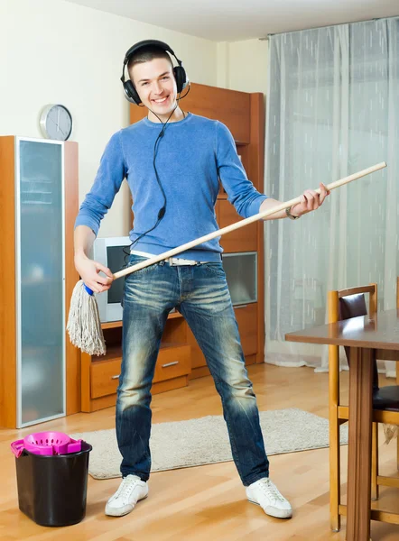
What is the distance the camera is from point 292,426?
3.81m

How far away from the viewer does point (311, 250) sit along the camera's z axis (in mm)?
5512

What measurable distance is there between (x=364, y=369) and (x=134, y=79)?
1161 millimetres

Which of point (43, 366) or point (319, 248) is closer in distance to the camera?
point (43, 366)

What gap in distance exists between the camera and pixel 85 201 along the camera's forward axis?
8.59 feet

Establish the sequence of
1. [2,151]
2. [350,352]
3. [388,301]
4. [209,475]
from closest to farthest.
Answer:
[350,352], [209,475], [2,151], [388,301]

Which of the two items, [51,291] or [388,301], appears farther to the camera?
[388,301]

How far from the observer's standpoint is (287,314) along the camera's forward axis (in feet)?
18.5

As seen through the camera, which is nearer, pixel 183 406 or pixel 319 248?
pixel 183 406

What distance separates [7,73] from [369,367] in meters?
2.88

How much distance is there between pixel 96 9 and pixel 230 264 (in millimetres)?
1918

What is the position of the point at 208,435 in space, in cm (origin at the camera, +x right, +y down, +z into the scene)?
(4, 78, 366)

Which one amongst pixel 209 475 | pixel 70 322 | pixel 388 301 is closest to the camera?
pixel 70 322

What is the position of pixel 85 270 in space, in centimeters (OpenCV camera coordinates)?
(-36, 0, 243)

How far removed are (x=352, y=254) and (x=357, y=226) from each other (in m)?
0.19

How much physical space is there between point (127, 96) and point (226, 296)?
2.50ft

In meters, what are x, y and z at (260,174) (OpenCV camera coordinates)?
(0.44, -0.70, 5.68)

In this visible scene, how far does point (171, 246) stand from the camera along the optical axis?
250 centimetres

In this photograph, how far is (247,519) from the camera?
2607 millimetres

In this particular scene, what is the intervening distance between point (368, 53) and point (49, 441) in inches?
143

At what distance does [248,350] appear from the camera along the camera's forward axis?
5641 mm

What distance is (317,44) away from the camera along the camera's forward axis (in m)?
5.41

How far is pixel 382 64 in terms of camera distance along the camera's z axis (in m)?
5.18
